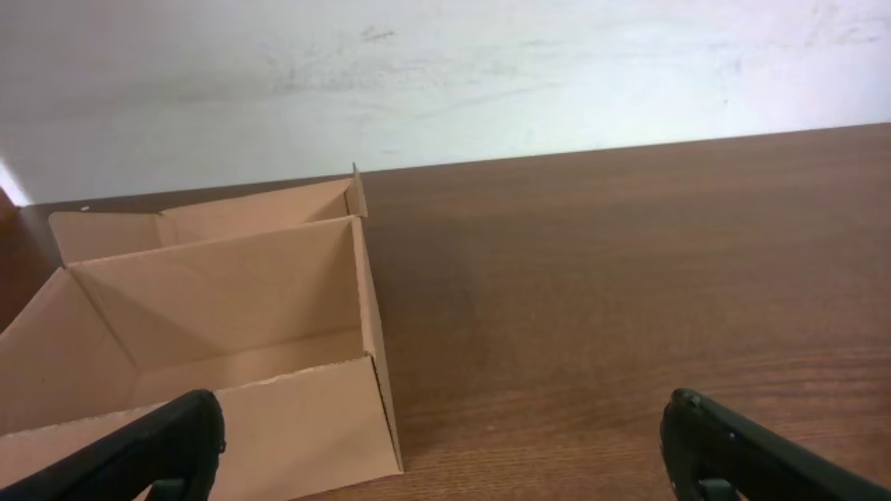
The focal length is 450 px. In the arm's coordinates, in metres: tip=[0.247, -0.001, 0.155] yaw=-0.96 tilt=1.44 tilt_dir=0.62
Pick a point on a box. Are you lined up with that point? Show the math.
Box: pixel (209, 297)
Where the gripper would land if lowered straight down: below the picture
Offset right in the picture ≈ -0.179 m
Offset up in the picture ≈ 0.190 m
Picture right, in the arm's axes = (cos(yaw), sin(yaw)) = (cos(-0.96), sin(-0.96)) = (0.574, -0.819)
Picture up, in the arm's axes = (-sin(yaw), cos(yaw)) = (0.819, 0.574)
Move = offset right × picture right + offset up × picture up = -0.179 × (0.574, -0.819) + 0.190 × (0.819, 0.574) = (0.053, 0.256) m
Goal = tip + move = (0.247, -0.001) + (0.053, 0.256) = (0.300, 0.255) m
Length of the move = √(0.053² + 0.256²) = 0.261 m
Lined up (within 0.02 m)? 0.261 ≥ 0.02, so no
